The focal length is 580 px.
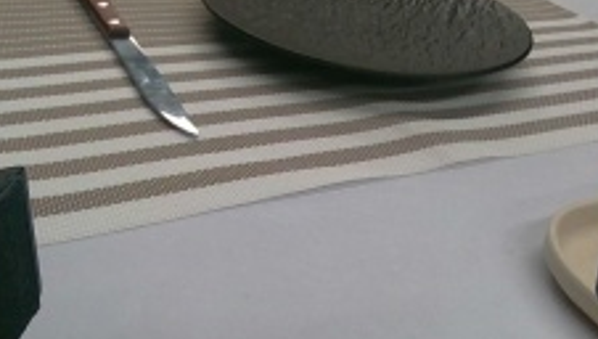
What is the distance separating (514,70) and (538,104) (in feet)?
0.145

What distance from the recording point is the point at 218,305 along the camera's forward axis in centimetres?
17.8

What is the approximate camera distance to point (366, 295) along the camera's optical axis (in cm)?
19.1

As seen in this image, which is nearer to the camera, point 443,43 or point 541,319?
point 541,319

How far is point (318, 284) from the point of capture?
0.192 metres

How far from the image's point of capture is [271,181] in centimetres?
23.6

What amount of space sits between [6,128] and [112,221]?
3.15 inches

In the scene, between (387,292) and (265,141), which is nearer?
(387,292)

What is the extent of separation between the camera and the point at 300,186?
0.772 feet

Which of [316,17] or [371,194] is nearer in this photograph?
[371,194]

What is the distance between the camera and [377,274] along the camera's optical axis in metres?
0.201

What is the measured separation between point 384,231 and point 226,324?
0.250ft

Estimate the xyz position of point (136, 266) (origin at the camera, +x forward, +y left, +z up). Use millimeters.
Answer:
(187, 54, -32)

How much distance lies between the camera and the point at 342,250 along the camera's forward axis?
0.208m

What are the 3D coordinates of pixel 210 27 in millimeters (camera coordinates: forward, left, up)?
(365, 57, 90)

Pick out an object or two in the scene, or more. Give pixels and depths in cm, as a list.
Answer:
- plate (366, 14): 39.8 cm
- knife (133, 48): 31.2 cm

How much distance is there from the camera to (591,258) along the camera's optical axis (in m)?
0.220
